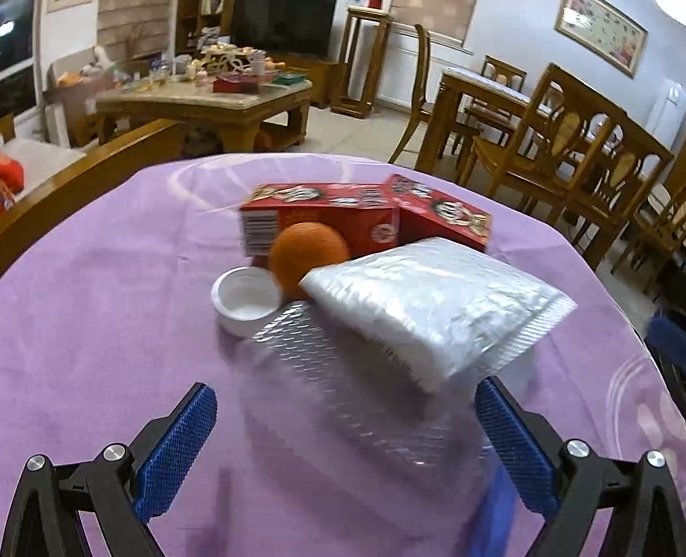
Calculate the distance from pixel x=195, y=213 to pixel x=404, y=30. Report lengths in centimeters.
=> Approx. 343.8 centimeters.
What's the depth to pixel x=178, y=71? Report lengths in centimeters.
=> Approx. 169.1 centimeters.
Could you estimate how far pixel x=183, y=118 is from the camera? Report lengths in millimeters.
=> Approx. 1413 millimeters.
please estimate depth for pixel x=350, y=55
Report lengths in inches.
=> Approx. 104.5 inches.
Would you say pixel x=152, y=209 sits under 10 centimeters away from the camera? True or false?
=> False.
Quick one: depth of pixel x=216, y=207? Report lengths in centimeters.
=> Approx. 23.4 centimeters.
